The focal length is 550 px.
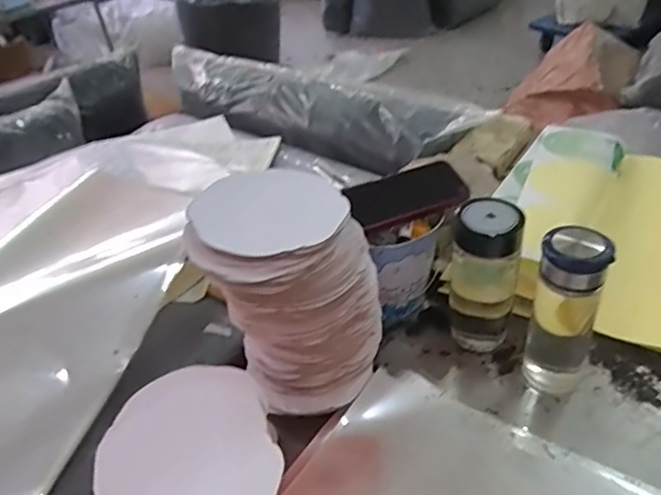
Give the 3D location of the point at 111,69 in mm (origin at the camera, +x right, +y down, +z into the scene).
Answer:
(-636, -522, 1666)

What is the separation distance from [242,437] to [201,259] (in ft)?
0.54

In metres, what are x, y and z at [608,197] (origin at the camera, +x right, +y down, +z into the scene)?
(0.456, -0.081, 0.862)

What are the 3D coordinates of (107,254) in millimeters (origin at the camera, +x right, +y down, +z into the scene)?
(-301, 9, 776)

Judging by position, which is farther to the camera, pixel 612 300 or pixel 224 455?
pixel 612 300

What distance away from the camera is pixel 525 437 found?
566mm

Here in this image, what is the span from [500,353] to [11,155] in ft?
3.55

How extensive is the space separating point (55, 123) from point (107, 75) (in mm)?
404

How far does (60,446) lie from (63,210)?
40.0 cm

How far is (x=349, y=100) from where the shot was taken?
1.16m

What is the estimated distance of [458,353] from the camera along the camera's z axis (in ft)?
2.26

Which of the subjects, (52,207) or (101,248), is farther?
(52,207)

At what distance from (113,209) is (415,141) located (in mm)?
552

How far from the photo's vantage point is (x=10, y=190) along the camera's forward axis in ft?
3.57

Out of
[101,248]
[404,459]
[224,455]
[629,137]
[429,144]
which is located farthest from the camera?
[629,137]

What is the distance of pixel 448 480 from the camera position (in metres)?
0.56

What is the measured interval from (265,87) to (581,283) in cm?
98.9

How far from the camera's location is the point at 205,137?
1304 millimetres

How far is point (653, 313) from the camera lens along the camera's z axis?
0.68m

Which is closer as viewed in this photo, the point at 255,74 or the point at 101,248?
the point at 101,248

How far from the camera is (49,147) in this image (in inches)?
52.20

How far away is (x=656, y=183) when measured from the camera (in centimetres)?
90.5

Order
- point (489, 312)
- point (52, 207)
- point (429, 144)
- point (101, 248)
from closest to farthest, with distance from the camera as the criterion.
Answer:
point (489, 312), point (101, 248), point (52, 207), point (429, 144)
